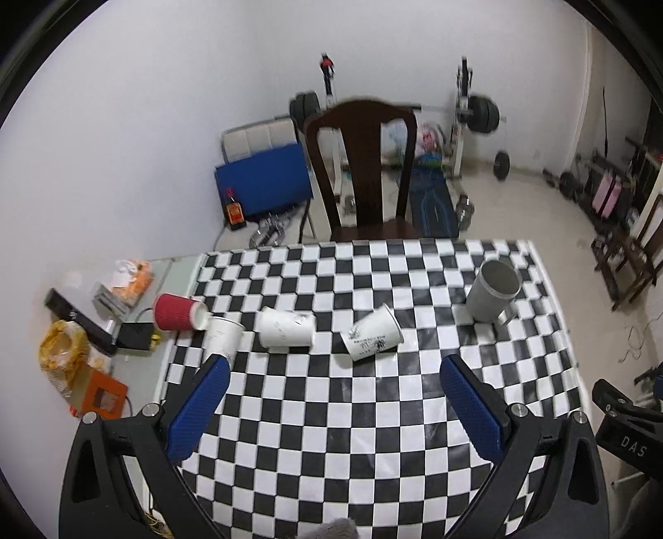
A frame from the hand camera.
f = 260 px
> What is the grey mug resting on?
The grey mug is on the black-and-white checkered table covering.
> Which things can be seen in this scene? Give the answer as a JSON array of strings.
["checkered table covering", "red paper cup", "white paper cups", "grey mug", "dark wooden chair", "barbell", "bottle", "orange box", "robot arms"]
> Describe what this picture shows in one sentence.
Two black robot arms with blue pads reach over a table with a black-and-white checkered covering that holds several cups and a mug, in a room with a wooden chair and weightlifting equipment.
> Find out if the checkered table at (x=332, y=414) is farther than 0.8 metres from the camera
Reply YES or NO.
NO
